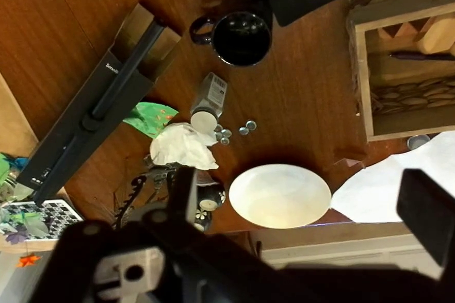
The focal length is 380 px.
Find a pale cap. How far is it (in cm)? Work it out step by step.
Pixel: (204, 122)
Edges: (190, 117), (216, 127)
Size in pixels = √((216 - 190)² + (127 - 117)²) = 28 px
Real size ≈ 4.3 cm
Depth = focal length × real size / size in pixels = 380 × 4.3 / 28 = 58.4 cm
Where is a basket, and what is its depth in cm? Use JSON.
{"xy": [428, 3], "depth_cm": 44.0}
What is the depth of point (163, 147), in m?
0.774
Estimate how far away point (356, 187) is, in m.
0.809
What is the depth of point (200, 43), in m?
0.534
